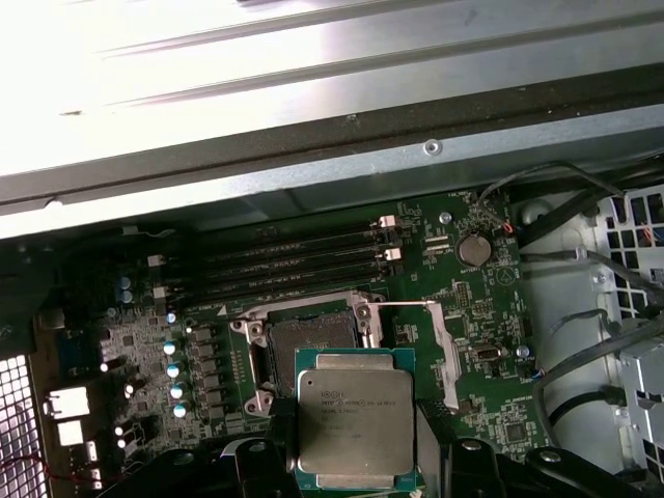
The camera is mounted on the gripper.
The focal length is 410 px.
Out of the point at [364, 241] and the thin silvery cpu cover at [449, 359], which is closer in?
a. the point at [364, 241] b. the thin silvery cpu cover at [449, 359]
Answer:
b.
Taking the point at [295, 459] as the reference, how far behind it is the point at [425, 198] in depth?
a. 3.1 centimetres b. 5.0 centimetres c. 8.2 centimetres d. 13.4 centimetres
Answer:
d.
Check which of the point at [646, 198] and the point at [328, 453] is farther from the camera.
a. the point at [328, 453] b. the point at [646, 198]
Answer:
b.
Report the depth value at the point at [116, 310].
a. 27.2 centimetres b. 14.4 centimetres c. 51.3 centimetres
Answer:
a.
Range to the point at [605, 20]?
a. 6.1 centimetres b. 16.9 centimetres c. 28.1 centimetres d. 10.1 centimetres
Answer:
c.
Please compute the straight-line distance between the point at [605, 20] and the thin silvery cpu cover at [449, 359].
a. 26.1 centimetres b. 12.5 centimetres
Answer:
a.
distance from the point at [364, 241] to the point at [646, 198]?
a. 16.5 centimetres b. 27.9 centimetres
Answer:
a.
